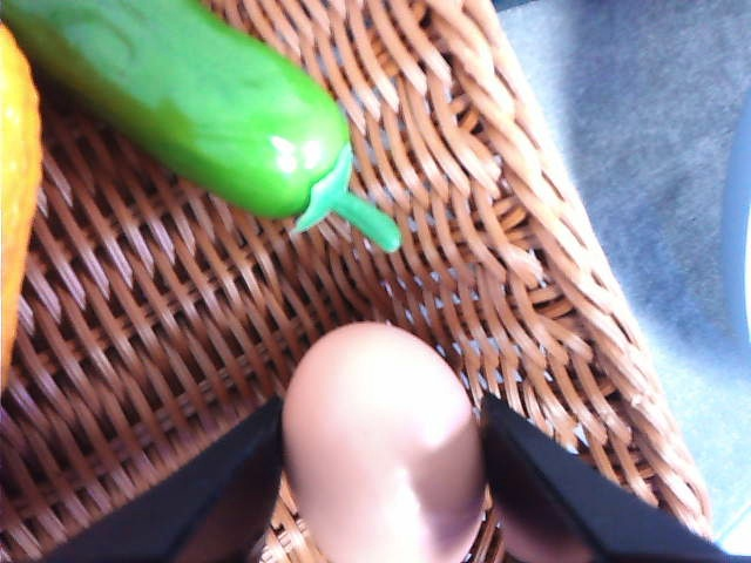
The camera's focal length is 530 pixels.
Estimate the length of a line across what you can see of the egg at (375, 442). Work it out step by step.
Real span ~ 3.9 cm
Edges: (284, 442), (479, 442)
Span in the image = 479 - 284 = 195 px
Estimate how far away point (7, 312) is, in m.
0.093
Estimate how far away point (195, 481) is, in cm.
8.5
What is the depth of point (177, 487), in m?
0.083
